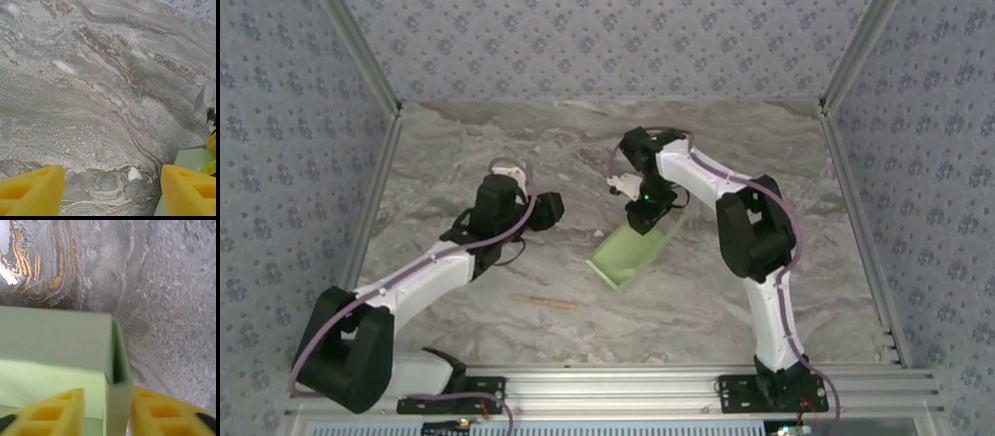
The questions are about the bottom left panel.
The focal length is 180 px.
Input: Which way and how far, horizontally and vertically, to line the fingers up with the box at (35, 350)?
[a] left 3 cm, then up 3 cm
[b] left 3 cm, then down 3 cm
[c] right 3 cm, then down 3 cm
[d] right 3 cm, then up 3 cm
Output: a
